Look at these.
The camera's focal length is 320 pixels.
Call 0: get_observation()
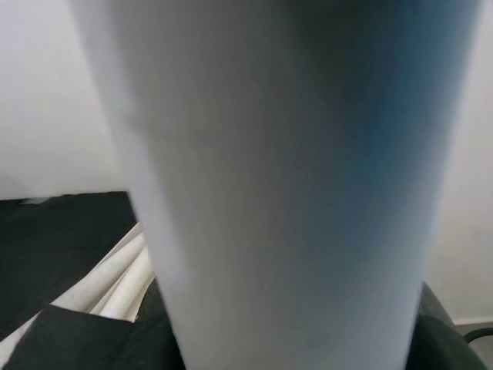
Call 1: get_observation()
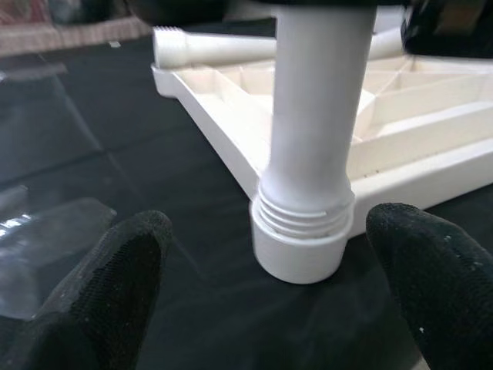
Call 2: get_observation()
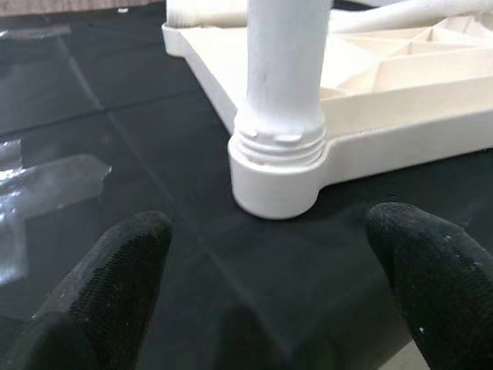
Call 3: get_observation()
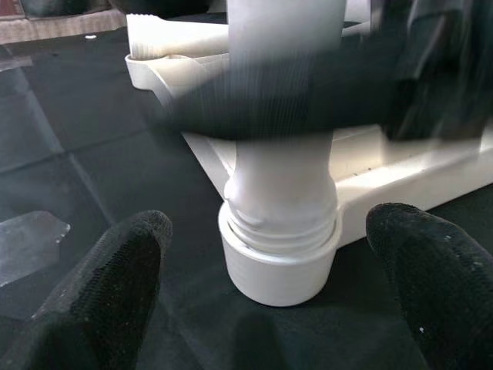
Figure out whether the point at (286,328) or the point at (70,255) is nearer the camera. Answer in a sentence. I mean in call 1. The point at (70,255) and the point at (286,328) differ in depth, and the closer of them is the point at (286,328).
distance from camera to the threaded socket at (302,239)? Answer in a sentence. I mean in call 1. From the lens, the threaded socket at (302,239) is about 6.3 in away.
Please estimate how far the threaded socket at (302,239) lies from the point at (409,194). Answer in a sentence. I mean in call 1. The Euclidean distance from the threaded socket at (302,239) to the point at (409,194) measures 3.5 in.
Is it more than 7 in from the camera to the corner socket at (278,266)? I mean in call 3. Nope
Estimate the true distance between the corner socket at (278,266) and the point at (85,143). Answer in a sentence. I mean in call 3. The vector from the corner socket at (278,266) to the point at (85,143) has a length of 9.3 in.
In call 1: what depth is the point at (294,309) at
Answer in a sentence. Measured from the camera, the point at (294,309) is 6.7 in away.
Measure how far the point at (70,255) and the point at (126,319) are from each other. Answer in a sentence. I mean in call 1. distance from the point at (70,255) to the point at (126,319) is roughly 6.3 in
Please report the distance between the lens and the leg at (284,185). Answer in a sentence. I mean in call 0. The photo places the leg at (284,185) at a depth of 2.0 in.
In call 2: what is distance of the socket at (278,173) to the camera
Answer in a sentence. Seen from the camera, the socket at (278,173) lies at a depth of 6.5 in.
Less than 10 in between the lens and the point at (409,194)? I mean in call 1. Yep
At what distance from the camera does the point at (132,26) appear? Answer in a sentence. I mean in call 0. The point at (132,26) has a depth from the camera of 2.5 in.
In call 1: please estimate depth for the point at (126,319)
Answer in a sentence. The estimated depth of the point at (126,319) from the camera is 2.6 in.
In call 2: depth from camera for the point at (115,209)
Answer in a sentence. In camera coordinates, the point at (115,209) has a depth of 7.7 in.
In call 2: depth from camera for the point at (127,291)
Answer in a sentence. From the look of it, the point at (127,291) is 2.7 in from the camera.
